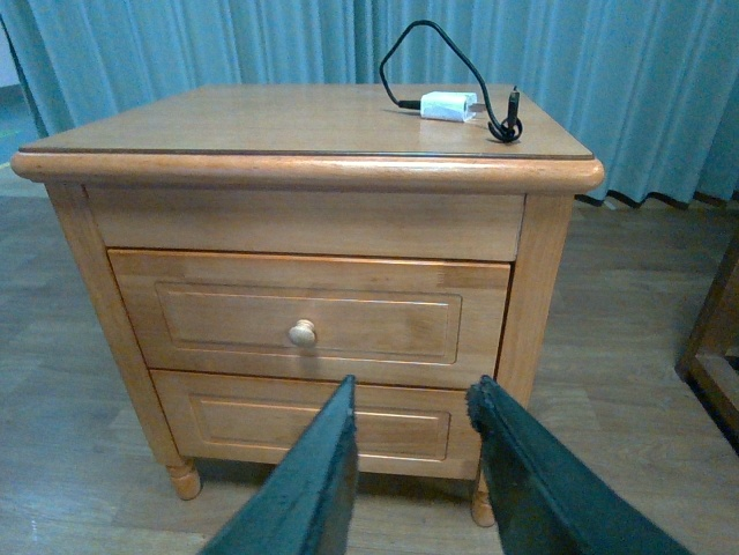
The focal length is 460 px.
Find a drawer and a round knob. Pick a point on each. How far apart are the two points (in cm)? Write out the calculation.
Drawer: at (396, 323), depth ≈ 42.9 cm
Round knob: at (301, 334), depth ≈ 42.4 cm
Offset across the image ≈ 8.8 cm
Depth offset = 42.9 - 42.4 = 0.5 cm
Distance = √(offset across the image² + depth offset²) = √(8.8² + 0.5²) = 8.8 cm
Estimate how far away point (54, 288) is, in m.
1.094
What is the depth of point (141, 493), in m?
0.646
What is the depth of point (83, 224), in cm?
41.1
